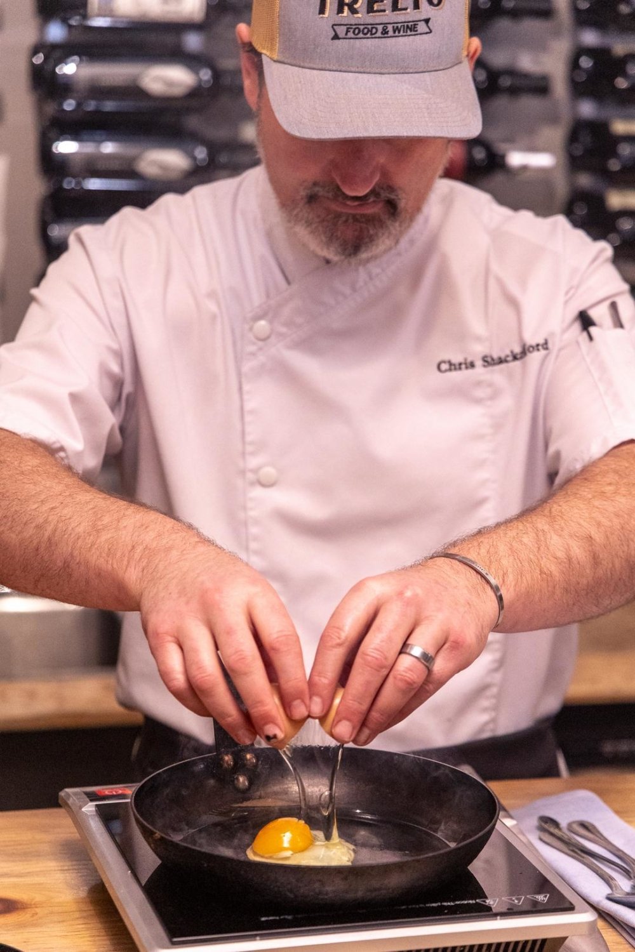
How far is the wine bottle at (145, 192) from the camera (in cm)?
232.4
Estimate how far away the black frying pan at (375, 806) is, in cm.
102.7
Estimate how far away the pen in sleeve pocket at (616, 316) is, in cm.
168.6
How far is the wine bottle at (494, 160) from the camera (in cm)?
246.3
